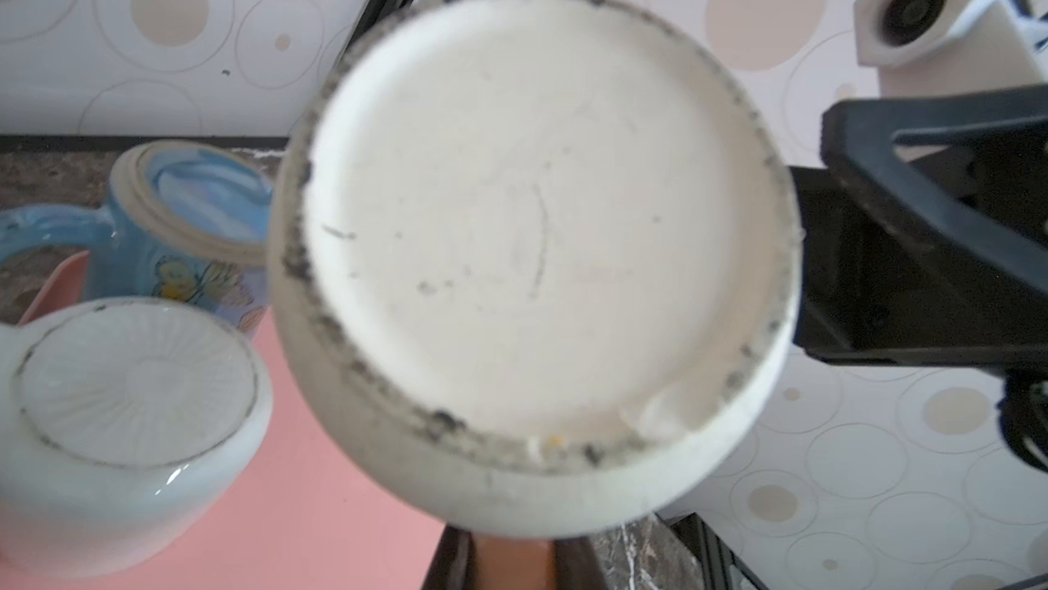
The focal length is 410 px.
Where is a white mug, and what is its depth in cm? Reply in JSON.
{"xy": [107, 424], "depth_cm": 14.7}
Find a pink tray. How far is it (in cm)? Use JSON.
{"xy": [290, 579], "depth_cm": 22.7}
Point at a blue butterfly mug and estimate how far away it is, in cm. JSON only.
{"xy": [176, 233], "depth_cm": 18.5}
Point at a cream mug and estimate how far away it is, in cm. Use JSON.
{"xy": [534, 233], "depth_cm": 5.9}
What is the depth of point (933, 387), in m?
0.455
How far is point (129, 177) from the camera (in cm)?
18.6
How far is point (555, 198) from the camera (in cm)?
6.0
